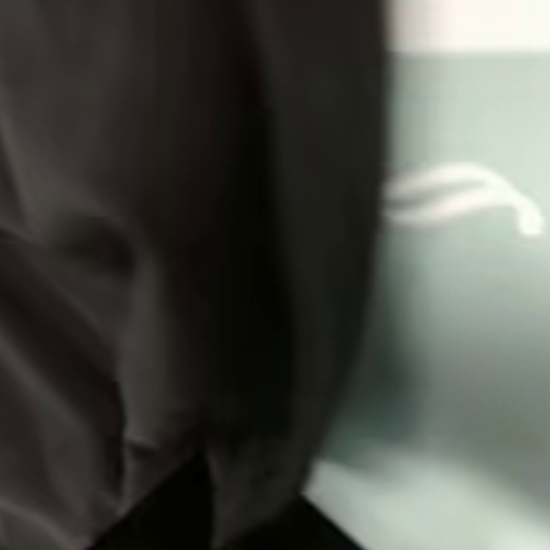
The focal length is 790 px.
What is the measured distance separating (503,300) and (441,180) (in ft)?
0.072

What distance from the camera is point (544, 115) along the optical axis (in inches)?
4.44

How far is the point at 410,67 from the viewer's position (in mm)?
121

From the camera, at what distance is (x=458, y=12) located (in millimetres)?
114

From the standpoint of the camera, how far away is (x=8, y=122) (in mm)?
178

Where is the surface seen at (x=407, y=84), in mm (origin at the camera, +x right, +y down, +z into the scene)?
(20, -29, 123)

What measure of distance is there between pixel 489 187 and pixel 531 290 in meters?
0.018

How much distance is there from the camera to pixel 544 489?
0.142 metres

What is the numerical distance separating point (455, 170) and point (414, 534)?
0.274 feet

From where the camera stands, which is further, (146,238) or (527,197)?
(146,238)

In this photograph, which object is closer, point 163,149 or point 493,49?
point 493,49

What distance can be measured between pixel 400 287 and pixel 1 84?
0.100 meters

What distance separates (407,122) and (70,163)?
79 mm

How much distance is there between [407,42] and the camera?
12.0cm

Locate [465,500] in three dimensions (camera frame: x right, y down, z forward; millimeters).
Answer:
(37, 44, 155)

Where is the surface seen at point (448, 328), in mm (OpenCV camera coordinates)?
(30, 9, 139)

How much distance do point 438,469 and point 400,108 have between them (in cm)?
7.2

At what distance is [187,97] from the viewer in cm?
14.7

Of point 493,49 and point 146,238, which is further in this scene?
point 146,238

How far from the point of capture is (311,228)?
0.146 m

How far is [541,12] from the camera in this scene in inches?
4.22
